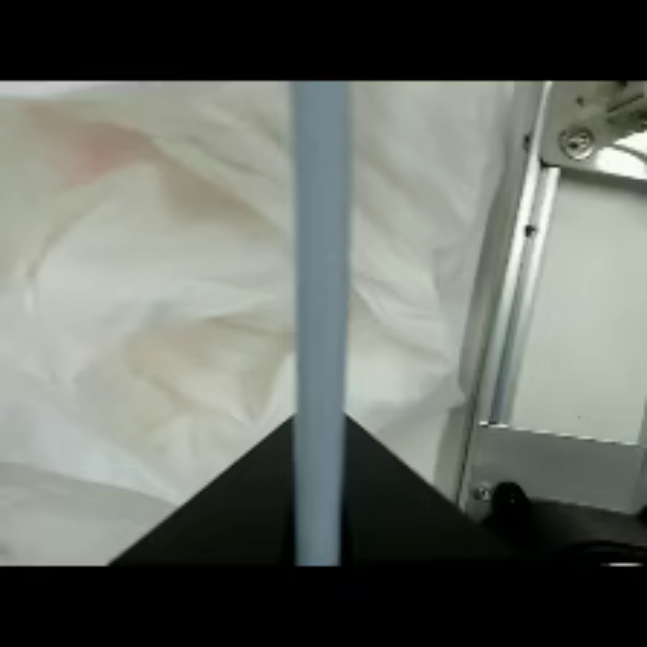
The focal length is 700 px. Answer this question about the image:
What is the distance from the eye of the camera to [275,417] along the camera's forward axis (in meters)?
0.354

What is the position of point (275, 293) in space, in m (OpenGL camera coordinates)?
(-0.012, 0.019, -0.322)

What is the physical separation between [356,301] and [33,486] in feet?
0.676

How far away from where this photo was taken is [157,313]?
0.991 ft

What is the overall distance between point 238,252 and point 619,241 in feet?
0.797

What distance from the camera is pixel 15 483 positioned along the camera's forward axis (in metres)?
0.376

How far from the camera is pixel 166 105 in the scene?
1.033 ft

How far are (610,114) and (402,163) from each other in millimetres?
152

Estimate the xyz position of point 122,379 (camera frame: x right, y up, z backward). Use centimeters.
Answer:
(-8.8, -2.2, -33.9)

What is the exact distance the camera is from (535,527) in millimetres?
386

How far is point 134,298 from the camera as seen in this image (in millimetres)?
302

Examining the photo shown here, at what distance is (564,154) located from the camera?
39.7 centimetres

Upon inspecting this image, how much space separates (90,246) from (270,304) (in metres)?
0.085

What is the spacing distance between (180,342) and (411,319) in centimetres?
12.2

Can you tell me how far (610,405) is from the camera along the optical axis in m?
0.425

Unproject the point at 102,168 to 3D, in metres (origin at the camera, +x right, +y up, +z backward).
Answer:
(-0.096, 0.080, -0.333)

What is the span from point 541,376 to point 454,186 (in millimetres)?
149

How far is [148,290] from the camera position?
0.997ft
